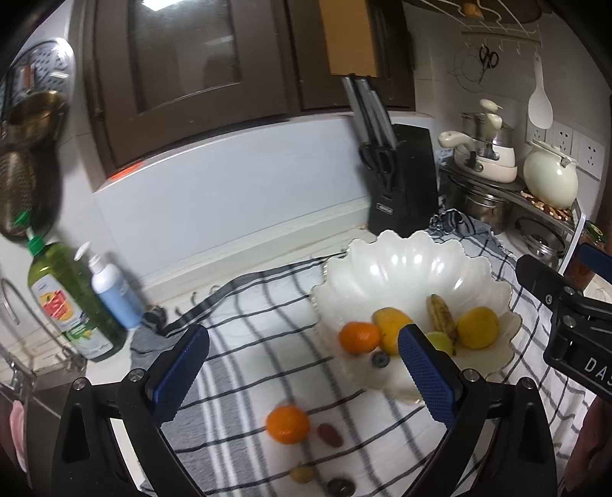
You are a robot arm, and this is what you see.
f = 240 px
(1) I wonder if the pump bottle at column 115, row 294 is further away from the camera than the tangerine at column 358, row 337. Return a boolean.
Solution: true
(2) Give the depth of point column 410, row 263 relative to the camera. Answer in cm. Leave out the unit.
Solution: 36.3
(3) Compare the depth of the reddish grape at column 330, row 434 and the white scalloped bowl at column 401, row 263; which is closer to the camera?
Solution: reddish grape
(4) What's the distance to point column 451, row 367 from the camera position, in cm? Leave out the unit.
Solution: 6.9
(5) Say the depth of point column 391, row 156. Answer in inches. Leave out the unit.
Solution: 13.6
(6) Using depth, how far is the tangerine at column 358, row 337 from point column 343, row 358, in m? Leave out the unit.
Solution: 0.036
